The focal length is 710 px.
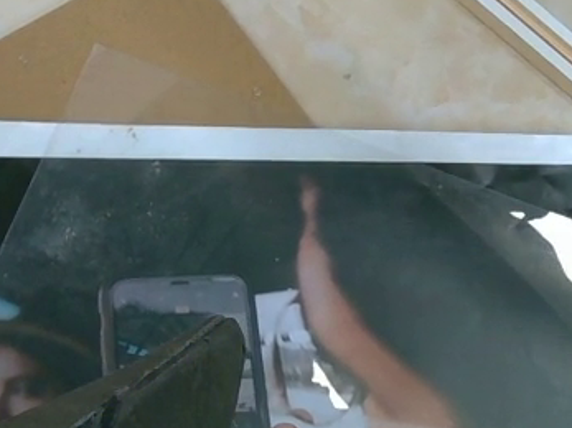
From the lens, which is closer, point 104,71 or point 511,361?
point 511,361

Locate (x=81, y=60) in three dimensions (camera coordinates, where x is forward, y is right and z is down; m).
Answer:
(0.378, -0.097, -0.075)

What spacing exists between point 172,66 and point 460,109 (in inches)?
5.91

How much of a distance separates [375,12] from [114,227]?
17.5 centimetres

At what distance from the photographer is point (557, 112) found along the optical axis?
381mm

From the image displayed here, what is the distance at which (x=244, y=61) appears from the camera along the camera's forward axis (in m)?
0.38

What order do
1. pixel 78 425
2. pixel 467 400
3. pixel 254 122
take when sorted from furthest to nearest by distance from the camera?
pixel 254 122 → pixel 467 400 → pixel 78 425

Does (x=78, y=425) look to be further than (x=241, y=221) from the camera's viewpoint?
No

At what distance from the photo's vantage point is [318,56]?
0.39 m

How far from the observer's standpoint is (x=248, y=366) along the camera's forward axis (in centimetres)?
35.0

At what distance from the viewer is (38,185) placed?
36.6 cm

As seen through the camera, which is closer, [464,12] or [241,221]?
[241,221]

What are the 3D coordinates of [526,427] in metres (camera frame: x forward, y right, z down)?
(0.344, 0.121, 0.109)

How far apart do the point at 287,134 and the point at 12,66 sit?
133 mm

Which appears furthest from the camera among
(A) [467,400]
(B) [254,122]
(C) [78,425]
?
(B) [254,122]

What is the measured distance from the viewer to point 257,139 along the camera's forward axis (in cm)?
37.2

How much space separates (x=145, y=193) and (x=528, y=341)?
0.20 m

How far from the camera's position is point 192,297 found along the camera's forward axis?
0.36 metres

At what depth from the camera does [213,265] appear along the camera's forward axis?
1.178 feet

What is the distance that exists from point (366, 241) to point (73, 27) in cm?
17.8

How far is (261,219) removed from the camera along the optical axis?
0.36 meters

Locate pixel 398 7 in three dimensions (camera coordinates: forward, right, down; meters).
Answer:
(0.392, 0.062, -0.114)
